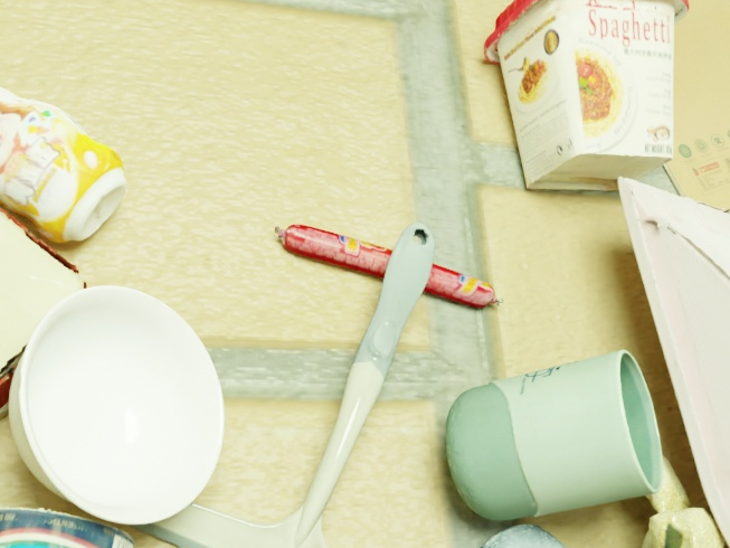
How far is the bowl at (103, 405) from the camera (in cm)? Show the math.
Edges: (115, 286), (117, 524)
Actual size ~ 12.1 cm
Size in the image = sqrt((117 - 115)**2 + (524 - 286)**2) = 238 px
Focal length ~ 1030 px
Distance = focal length * actual size / size in the image = 1030 * 12.1 / 238 = 52.4 cm
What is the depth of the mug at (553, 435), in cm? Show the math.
Edges: (447, 464), (655, 417)
Actual size ~ 12.5 cm
Size in the image = sqrt((655 - 447)**2 + (464 - 417)**2) = 213 px
Distance = focal length * actual size / size in the image = 1030 * 12.5 / 213 = 60.4 cm
